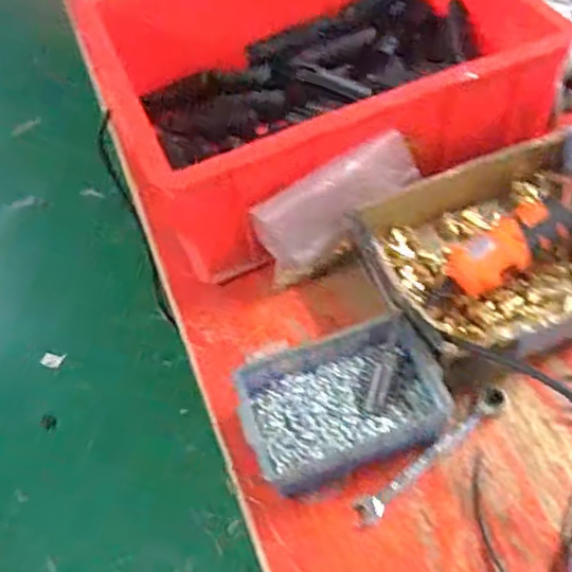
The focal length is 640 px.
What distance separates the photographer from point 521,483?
1.540 ft

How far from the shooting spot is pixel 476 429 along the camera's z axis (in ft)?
1.624

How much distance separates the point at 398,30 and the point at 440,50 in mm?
60

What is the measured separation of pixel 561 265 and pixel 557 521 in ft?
0.758

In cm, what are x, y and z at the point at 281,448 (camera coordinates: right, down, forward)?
(-0.3, 11.9, 47.8)

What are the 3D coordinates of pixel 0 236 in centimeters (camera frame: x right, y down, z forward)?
(-82.8, -14.5, 196.0)

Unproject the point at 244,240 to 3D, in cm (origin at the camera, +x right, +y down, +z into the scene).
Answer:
(-3.6, -4.0, 57.0)

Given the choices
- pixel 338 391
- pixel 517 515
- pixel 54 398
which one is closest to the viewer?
pixel 517 515

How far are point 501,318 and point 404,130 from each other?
7.27 inches

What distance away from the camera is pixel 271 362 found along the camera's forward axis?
0.518 metres

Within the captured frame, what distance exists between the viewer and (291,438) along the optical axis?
0.485 meters

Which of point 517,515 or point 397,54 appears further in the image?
point 397,54

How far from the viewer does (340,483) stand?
0.489m

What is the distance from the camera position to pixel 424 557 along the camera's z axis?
0.450 m

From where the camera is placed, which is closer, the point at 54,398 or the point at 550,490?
the point at 550,490

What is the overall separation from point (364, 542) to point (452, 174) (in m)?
0.328

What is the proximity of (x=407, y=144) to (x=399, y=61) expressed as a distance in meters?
0.192

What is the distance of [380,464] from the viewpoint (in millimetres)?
496

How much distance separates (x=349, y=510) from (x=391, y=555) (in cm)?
4.4

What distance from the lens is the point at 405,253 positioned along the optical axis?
1.917 feet

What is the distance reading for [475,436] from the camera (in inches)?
19.38

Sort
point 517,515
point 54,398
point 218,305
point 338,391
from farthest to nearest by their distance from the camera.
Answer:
point 54,398
point 218,305
point 338,391
point 517,515
